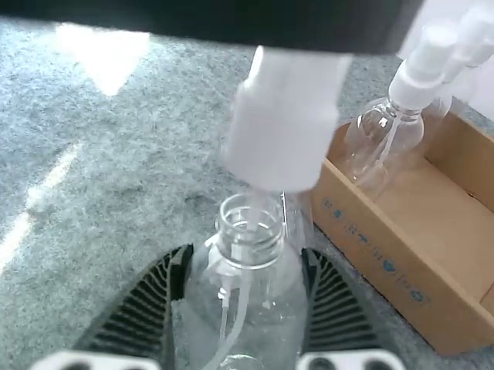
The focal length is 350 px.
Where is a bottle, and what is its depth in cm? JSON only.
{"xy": [245, 300], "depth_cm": 11.9}
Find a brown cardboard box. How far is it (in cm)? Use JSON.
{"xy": [415, 231], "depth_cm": 29.6}
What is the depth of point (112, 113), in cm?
29.4
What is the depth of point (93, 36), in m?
0.350
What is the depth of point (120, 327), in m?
0.086
